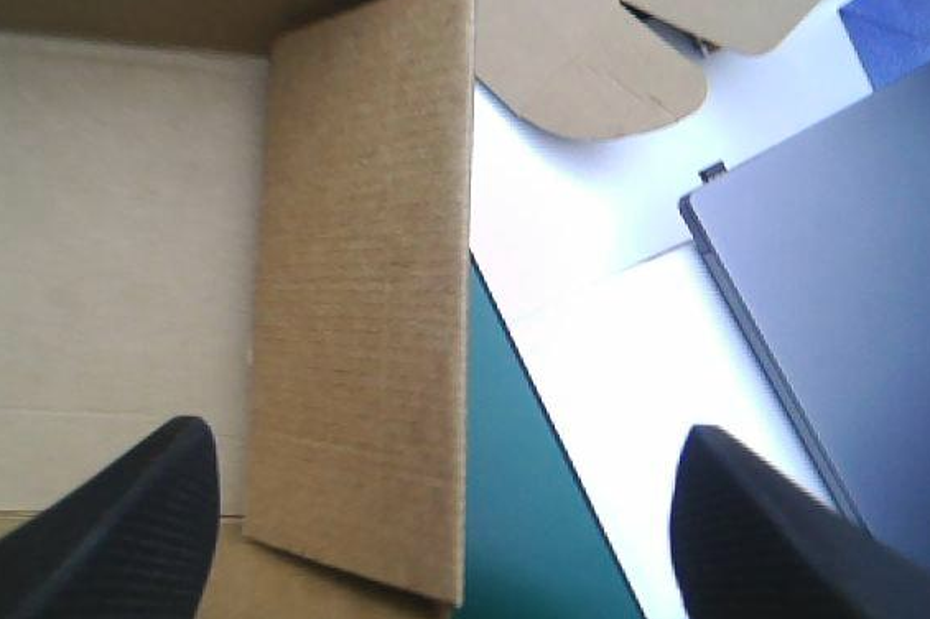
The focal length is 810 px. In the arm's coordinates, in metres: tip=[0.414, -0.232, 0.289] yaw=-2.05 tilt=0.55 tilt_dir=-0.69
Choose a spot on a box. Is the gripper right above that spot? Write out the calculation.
Box: pixel (112, 285)
Where the gripper would land: (386, 442)
Offset right in the image ≈ -0.105 m
Offset up in the image ≈ 0.056 m
Image right, in the arm's axes = (cos(yaw), sin(yaw)) = (cos(-2.05), sin(-2.05)) = (-0.461, -0.887)
Image up, in the arm's axes = (-sin(yaw), cos(yaw)) = (0.887, -0.461)
Move = offset right * image right + offset up * image up = -0.105 * (-0.461, -0.887) + 0.056 * (0.887, -0.461) = (0.098, 0.067) m
Goal = tip + move = (0.414, -0.232) + (0.098, 0.067) = (0.512, -0.165) m
Distance to move = sqrt(0.098^2 + 0.067^2) = 0.119 m
Lined up (within 0.02 m)? 0.119 >= 0.02, so no
